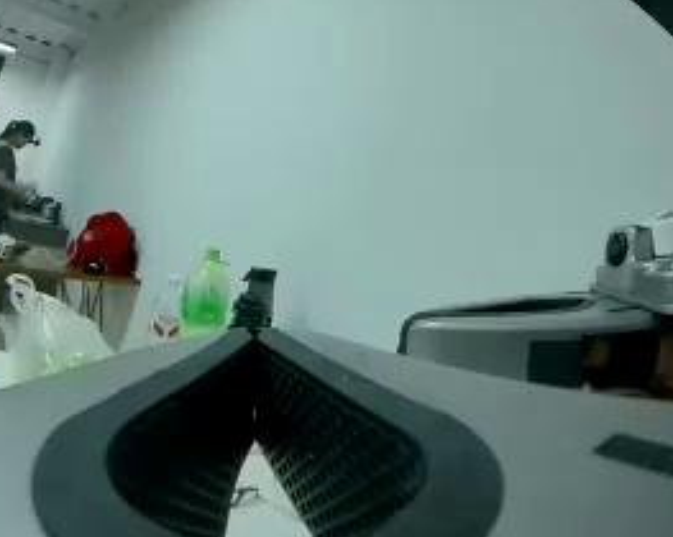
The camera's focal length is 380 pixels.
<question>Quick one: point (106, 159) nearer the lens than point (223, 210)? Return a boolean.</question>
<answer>false</answer>
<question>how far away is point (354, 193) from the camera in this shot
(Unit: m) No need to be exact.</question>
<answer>1.1 m</answer>
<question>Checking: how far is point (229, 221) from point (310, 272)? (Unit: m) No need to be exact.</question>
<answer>0.4 m</answer>
